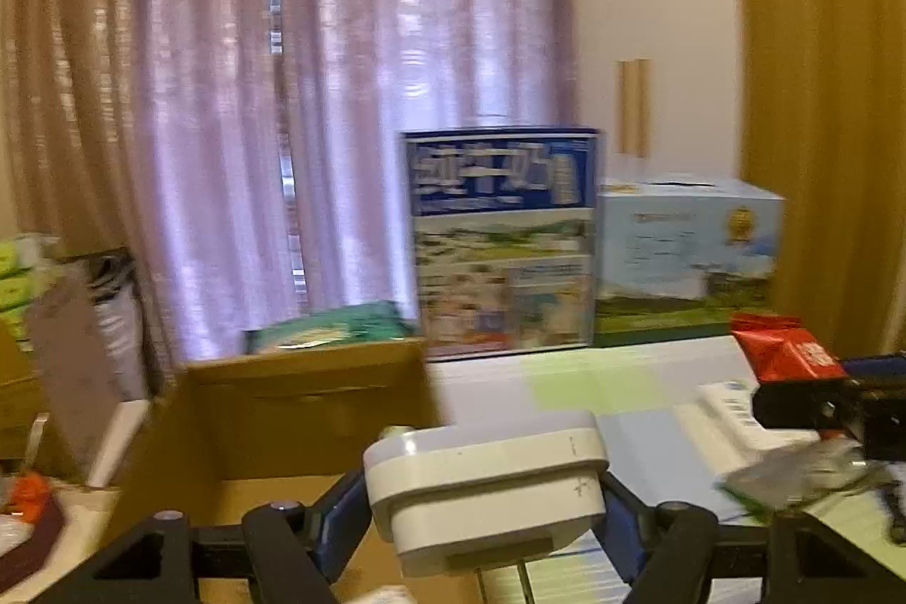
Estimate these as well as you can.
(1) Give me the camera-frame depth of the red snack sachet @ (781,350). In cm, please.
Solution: 20.2
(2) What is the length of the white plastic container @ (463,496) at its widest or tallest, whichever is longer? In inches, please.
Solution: 2.2
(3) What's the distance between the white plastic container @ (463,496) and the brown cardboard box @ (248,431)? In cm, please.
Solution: 38.3
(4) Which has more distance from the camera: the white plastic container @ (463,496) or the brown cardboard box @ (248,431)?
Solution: brown cardboard box
